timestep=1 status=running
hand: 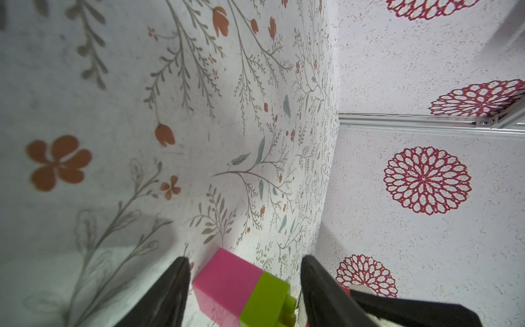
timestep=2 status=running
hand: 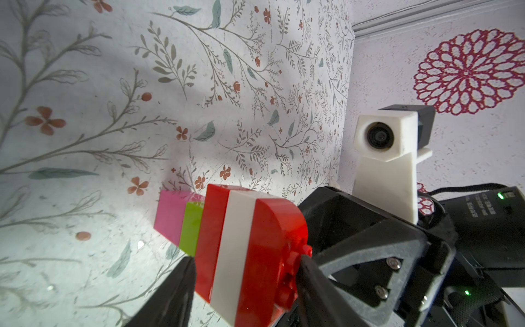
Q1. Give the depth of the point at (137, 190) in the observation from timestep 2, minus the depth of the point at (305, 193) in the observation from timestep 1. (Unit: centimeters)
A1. -23.0

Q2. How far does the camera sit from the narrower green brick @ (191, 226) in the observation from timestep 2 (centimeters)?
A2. 11.8

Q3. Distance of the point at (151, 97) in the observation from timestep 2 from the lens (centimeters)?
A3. 13.6

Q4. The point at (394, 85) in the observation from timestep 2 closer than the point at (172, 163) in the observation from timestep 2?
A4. Nope

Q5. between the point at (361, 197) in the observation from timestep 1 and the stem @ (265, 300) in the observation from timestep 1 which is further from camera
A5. point at (361, 197) in the observation from timestep 1

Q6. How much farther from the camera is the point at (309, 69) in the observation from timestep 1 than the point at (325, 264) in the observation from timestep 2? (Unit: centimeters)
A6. 16.9

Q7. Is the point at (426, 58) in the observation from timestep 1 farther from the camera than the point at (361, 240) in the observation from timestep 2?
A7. Yep

